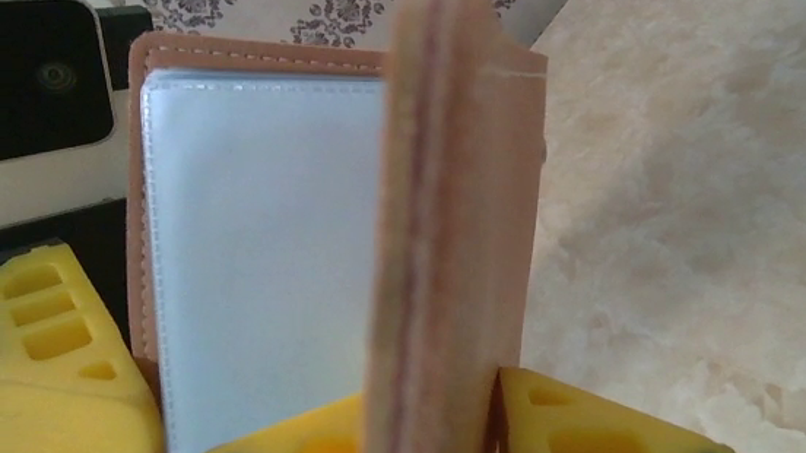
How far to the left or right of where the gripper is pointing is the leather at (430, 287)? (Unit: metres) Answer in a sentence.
The horizontal offset in the image from the tool tip to the leather at (430, 287) is 0.005m left.

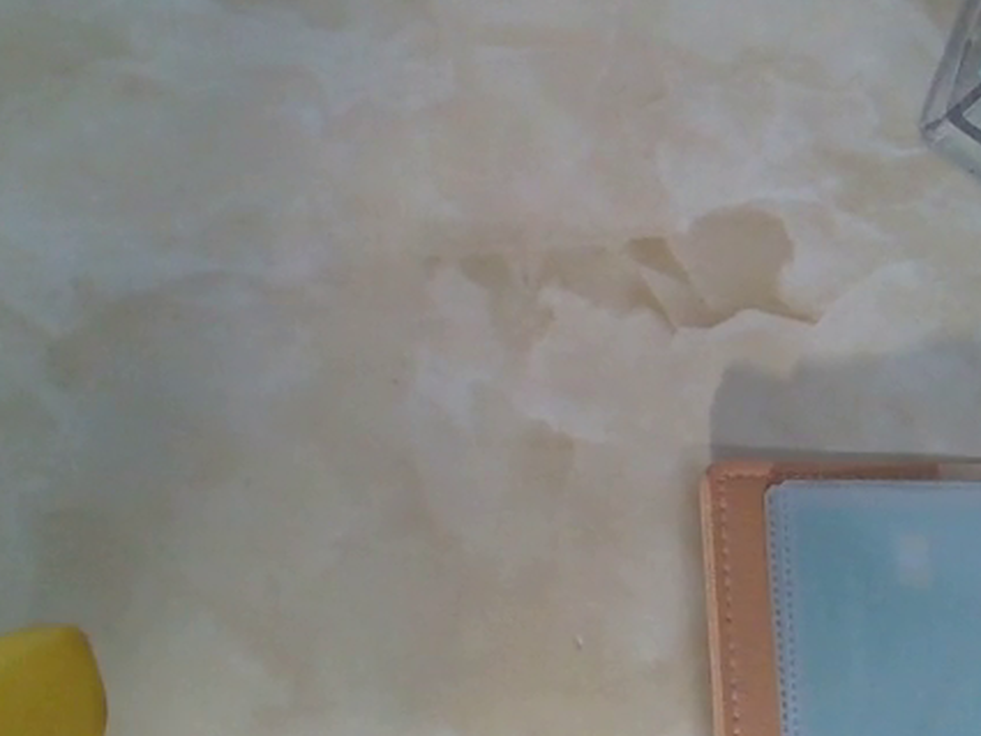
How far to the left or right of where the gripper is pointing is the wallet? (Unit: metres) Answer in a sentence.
The horizontal offset in the image from the tool tip to the wallet is 0.066m right.

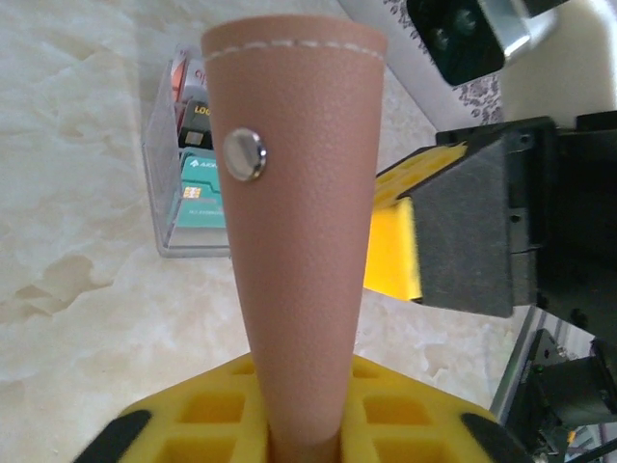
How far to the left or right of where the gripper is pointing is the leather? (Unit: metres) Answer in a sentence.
The horizontal offset in the image from the tool tip to the leather is 0.001m left.

